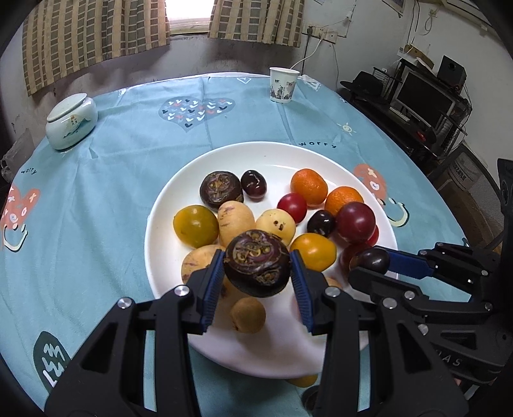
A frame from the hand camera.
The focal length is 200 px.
<question>Which object has the smaller footprint in reality, the dark fruit near 257,259 or the paper cup near 284,79?</question>
<answer>the dark fruit</answer>
<question>Vertically in the frame, which direction is the paper cup near 284,79 from the dark fruit near 257,259: down or up?</question>
<answer>up</answer>
<question>The paper cup near 284,79 doesn't move, so does the plate near 282,351 have to travel farther from the camera or closer to the camera to get to it?</question>
<answer>farther</answer>
<question>To get the paper cup near 284,79 onto the plate near 282,351, is the required image direction down or up?</question>
<answer>down</answer>
<question>What is the depth of the paper cup near 284,79 relative to the dark fruit near 257,259, as seen from the camera: closer or farther?</question>
<answer>farther</answer>
